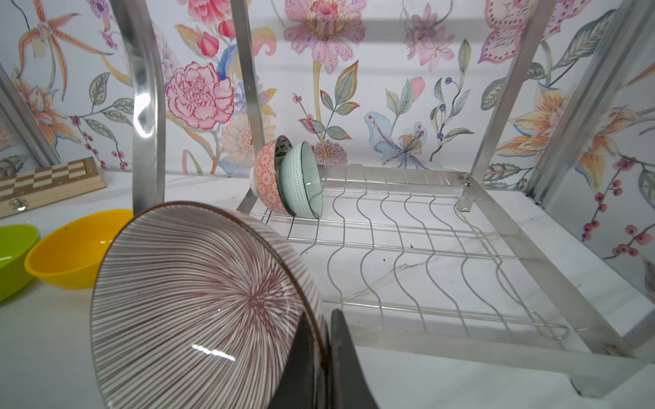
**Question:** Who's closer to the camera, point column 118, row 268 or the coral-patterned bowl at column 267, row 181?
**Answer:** Point column 118, row 268

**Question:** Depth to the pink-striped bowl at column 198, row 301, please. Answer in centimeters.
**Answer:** Approx. 12.8 centimeters

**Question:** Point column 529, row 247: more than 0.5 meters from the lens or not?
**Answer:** No

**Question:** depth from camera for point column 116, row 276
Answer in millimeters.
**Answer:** Approx. 109 millimeters

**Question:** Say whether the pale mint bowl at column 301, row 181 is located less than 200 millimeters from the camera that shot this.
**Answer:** No

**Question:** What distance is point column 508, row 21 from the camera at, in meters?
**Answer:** Approx. 0.392 meters

